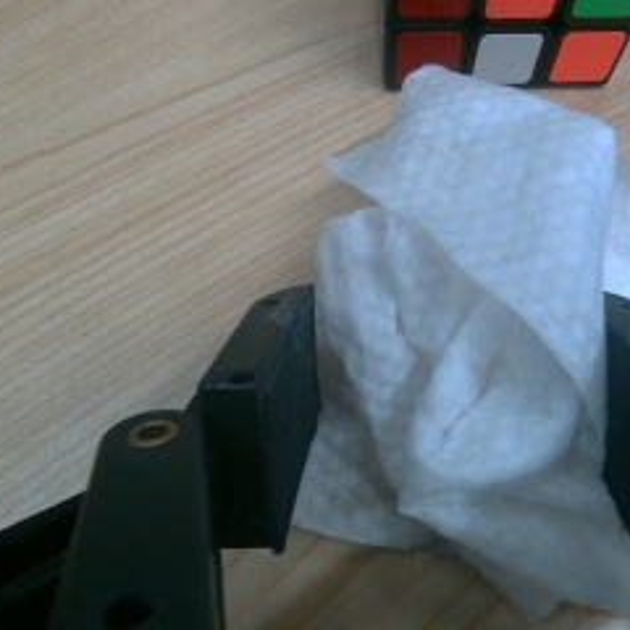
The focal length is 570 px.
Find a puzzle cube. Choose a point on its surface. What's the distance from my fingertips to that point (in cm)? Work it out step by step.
Where the fingertips would meet: at (439, 353), depth ≈ 11.4 cm
Puzzle cube: at (510, 40), depth ≈ 12.6 cm
Ahead = object depth − fingertip depth = 12.6 − 11.4 = 1.2 cm
Right of the fingertips ≈ 1.7 cm
Down from the fingertips ≈ -6.8 cm
Distance = √(ahead² + right² + down²) = √(1.2² + 1.7² + (-6.8)²) = 7.1 cm
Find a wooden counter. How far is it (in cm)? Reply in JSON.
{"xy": [32, 198], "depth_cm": 12.2}
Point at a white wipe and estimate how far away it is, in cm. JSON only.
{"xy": [492, 355], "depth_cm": 8.1}
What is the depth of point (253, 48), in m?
0.142
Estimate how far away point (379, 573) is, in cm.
9.7
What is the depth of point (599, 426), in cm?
8.1
